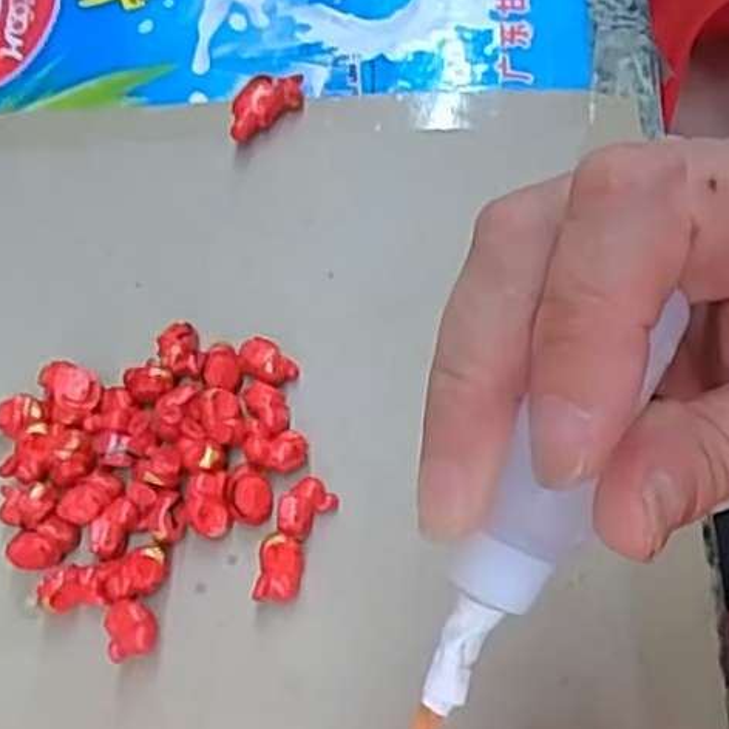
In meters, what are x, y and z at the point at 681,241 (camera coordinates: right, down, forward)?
(0.047, -0.018, 0.146)

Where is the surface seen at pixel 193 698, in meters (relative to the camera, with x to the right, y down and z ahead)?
(-0.051, 0.101, 0.297)

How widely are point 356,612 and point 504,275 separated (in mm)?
175

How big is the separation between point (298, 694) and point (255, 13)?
0.29m

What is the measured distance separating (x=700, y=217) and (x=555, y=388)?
0.113 feet

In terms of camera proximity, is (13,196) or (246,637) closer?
(246,637)

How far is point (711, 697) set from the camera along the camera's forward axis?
294 mm

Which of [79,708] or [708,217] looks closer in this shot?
[708,217]

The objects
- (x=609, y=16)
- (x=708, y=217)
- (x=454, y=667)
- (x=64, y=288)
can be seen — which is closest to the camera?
(x=708, y=217)

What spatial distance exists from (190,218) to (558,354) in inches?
10.50

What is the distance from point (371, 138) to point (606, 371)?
0.28 metres

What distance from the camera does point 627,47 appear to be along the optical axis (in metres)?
0.43

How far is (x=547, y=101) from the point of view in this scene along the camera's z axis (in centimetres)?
41.1

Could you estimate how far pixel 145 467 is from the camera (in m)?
0.32

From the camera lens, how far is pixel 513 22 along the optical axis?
0.43m

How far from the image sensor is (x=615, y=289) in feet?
0.48

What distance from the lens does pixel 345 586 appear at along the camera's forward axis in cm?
31.2

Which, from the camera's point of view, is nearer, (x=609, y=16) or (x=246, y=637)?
(x=246, y=637)

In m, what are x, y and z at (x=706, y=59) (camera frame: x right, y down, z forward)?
(0.466, -0.413, 1.347)

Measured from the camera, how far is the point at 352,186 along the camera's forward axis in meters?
0.39

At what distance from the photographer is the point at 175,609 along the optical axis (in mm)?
313

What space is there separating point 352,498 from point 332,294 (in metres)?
0.09

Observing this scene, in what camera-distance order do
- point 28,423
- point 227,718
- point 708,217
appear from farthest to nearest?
point 28,423 > point 227,718 > point 708,217
